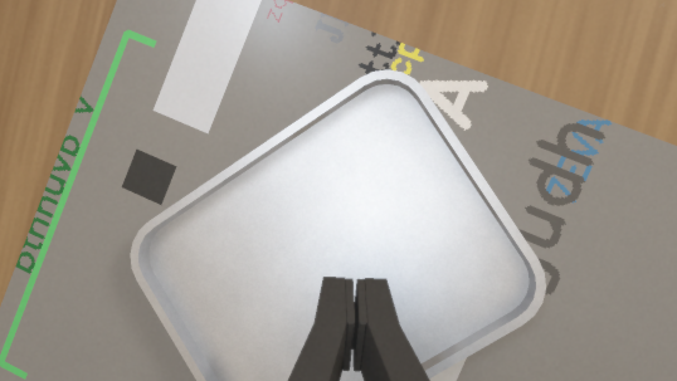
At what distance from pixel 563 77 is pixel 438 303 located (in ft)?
0.305

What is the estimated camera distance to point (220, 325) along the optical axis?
0.610 feet

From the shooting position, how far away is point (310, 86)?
0.186 meters

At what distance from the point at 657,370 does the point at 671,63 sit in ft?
0.352

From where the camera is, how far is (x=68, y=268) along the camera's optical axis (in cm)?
19.6

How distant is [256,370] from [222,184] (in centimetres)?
7.3

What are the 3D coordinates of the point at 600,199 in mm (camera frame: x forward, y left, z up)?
(175, -92, -3)

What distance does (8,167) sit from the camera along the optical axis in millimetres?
201

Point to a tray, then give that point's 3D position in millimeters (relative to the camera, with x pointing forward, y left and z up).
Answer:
(336, 218), at (182, 1, -10)

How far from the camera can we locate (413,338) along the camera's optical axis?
17.8 centimetres

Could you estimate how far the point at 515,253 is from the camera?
175 mm

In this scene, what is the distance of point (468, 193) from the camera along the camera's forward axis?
0.580ft

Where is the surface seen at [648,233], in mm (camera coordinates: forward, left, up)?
(173, -108, -15)

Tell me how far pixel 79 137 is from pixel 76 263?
52mm

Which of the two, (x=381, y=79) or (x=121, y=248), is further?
(x=121, y=248)

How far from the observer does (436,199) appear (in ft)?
0.584
